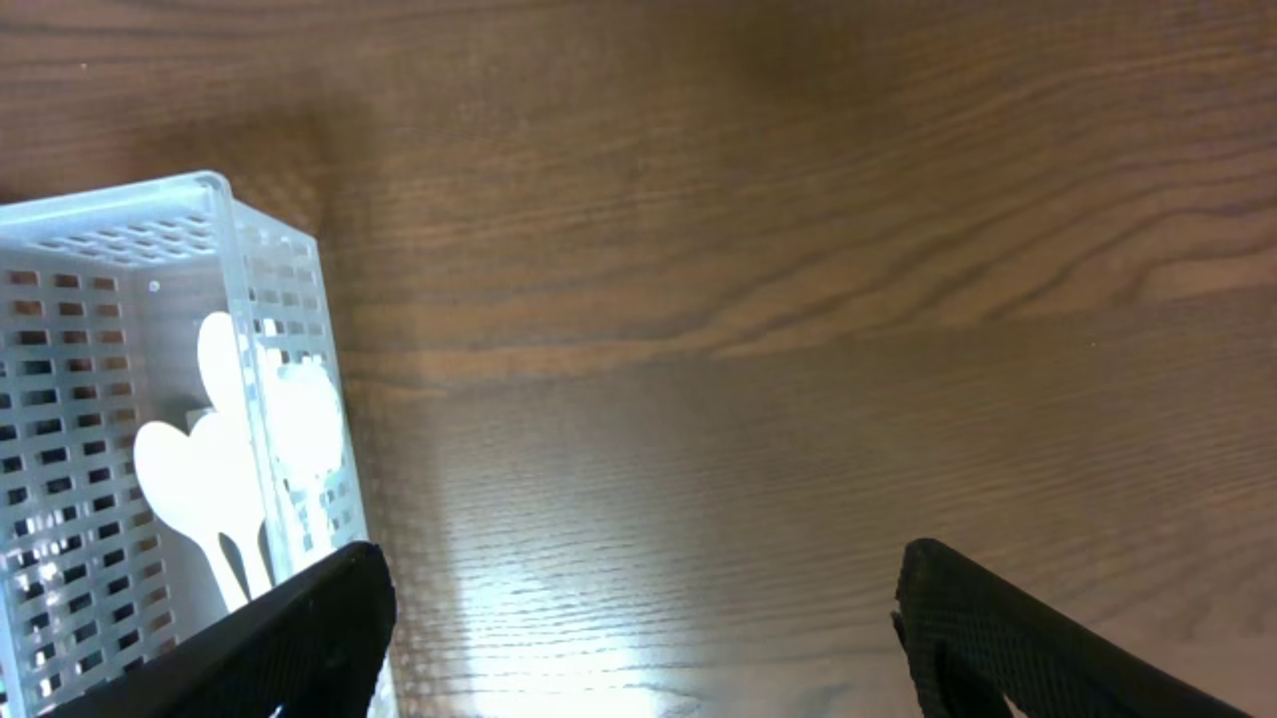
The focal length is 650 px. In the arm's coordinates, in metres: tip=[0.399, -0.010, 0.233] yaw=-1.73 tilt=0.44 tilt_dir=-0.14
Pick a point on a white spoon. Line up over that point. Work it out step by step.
White spoon: at (174, 481)
Spot straight below the gripper: (640, 429)
Error right in the image ≈ -0.236 m
Error up in the image ≈ -0.026 m
Image right, in the arm's axes = (cos(yaw), sin(yaw)) = (cos(-1.73), sin(-1.73)) = (-0.159, -0.987)
Image up, in the arm's axes = (-sin(yaw), cos(yaw)) = (0.987, -0.159)
Move = error right × image right + error up × image up = -0.236 × (-0.159, -0.987) + (-0.026) × (0.987, -0.159) = (0.012, 0.237) m
Target = tip + move = (0.399, -0.010) + (0.012, 0.237) = (0.411, 0.227) m
Distance to move = √(0.012² + 0.237²) = 0.237 m
Lined up before the move (within 0.02 m)? 0.237 ≥ 0.02, so no
